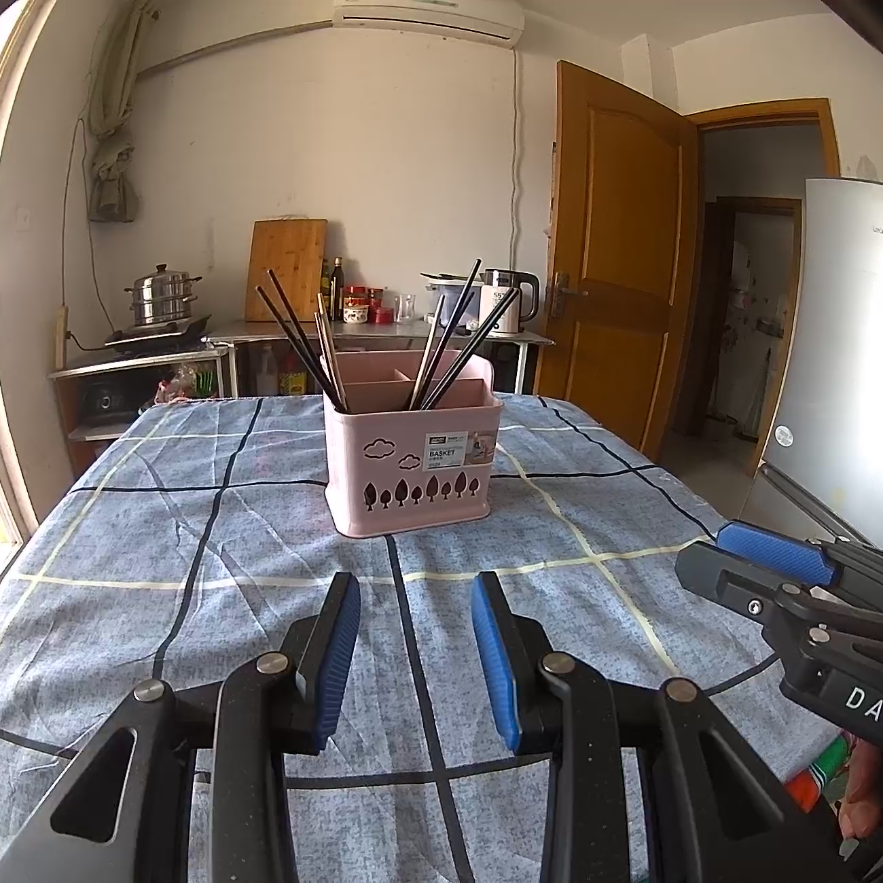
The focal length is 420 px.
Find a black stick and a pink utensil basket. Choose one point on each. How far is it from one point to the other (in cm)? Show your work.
Black stick: pixel (433, 400), depth ≈ 34.2 cm
Pink utensil basket: pixel (403, 470), depth ≈ 34.7 cm
Gap across the image ≈ 6.3 cm
Depth gap = 34.7 − 34.2 = 0.5 cm
Straight-line distance = √(gap across the image² + depth gap²) = √(6.3² + 0.5²) = 6.3 cm
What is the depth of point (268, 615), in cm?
26.2
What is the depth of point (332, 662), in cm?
8.4
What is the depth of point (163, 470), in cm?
42.8
